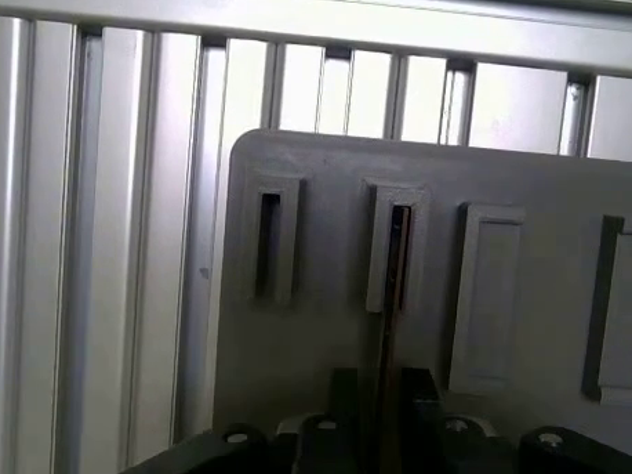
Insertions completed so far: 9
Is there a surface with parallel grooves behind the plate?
Yes, a surface with parallel grooves is visible behind the plate.
What distance is the grey fixture tray near (542, 180) from the camera at?
16.6 centimeters
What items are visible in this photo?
A grey plate with raised rectangular features, a ridged metallic surface, a thin upright piece, and dark gripper parts are visible.
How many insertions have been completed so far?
A total of 9 insertions have been completed so far.
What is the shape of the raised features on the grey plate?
The raised features are elongated rectangles.
Looking at this photo, what's the depth of the surface at (160, 325)?
18.2 centimeters
